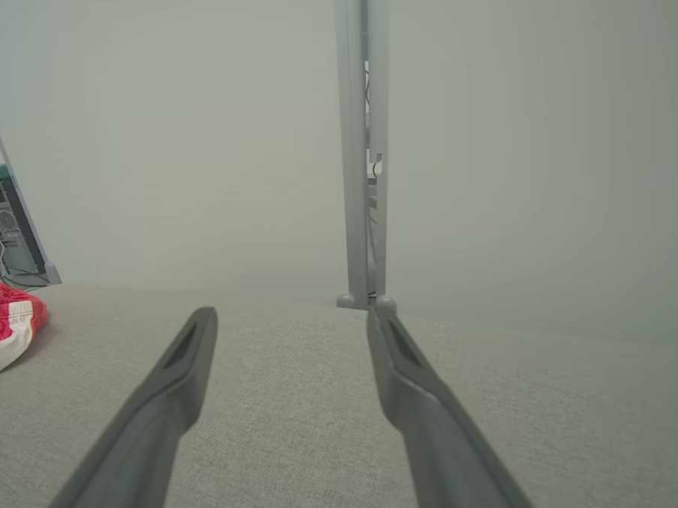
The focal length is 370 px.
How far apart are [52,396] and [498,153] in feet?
1.988

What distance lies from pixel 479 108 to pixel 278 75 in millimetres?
308

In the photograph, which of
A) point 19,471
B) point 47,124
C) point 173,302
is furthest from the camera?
point 47,124

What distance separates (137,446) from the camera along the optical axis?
5.8 cm

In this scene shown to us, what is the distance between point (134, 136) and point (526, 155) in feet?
2.348

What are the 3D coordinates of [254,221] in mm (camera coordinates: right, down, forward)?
(-168, -63, 729)

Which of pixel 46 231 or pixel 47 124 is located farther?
pixel 46 231

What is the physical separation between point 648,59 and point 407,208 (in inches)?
12.96

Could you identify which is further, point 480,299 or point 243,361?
point 480,299

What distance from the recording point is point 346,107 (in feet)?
1.986

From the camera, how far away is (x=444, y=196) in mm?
610

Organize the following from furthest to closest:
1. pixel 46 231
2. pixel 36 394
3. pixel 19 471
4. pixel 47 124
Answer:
pixel 46 231
pixel 47 124
pixel 36 394
pixel 19 471

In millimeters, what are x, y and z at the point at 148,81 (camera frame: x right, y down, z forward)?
(-362, -331, 690)

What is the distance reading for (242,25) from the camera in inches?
23.79

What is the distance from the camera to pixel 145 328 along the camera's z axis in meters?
0.378

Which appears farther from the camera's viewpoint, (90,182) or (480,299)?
(90,182)

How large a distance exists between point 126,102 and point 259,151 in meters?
0.316

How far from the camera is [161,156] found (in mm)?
743

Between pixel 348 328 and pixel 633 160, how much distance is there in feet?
1.424

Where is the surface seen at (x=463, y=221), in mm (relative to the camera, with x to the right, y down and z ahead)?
(191, -49, 615)

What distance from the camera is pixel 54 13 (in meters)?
0.699

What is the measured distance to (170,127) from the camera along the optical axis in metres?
0.712

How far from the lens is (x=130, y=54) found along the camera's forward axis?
68.2 centimetres
